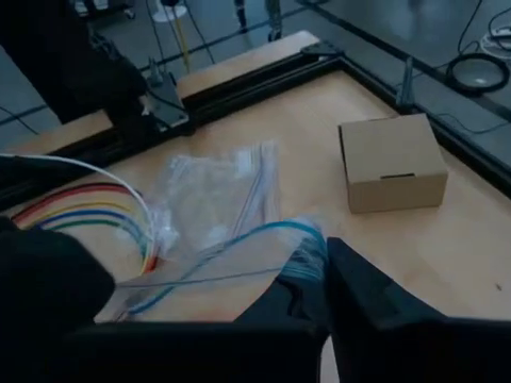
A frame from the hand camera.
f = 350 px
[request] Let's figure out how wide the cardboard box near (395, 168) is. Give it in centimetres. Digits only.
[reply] 10.2
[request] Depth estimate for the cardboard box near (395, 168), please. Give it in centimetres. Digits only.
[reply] 37.1
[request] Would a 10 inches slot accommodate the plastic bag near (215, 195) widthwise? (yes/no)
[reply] yes
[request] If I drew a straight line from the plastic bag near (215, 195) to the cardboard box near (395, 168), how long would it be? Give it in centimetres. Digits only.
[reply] 22.9
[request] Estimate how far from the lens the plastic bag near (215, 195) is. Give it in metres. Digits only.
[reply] 0.457
